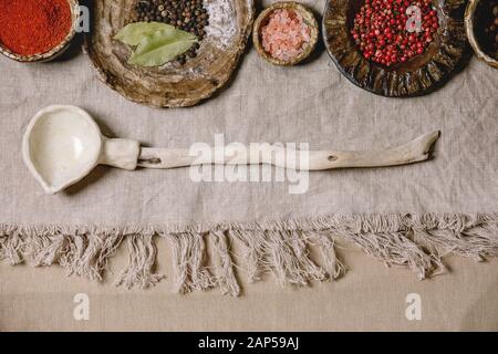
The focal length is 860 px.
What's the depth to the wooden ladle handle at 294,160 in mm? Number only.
689

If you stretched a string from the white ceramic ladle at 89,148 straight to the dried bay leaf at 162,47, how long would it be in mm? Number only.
100

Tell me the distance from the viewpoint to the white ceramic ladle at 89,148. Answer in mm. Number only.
684

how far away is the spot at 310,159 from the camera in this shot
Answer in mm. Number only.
690

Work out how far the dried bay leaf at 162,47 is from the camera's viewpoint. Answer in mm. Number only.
688

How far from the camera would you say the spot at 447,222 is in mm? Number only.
701

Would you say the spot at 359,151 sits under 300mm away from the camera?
No.

